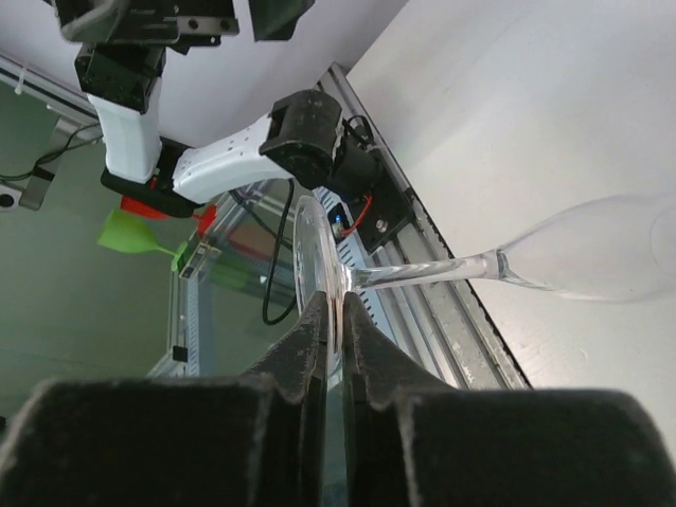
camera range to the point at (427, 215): 44 centimeters
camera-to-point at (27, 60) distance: 60 centimeters
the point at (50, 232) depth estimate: 79 centimeters
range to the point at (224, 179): 51 centimeters
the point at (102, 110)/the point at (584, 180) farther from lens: the point at (102, 110)
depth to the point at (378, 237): 47 centimeters
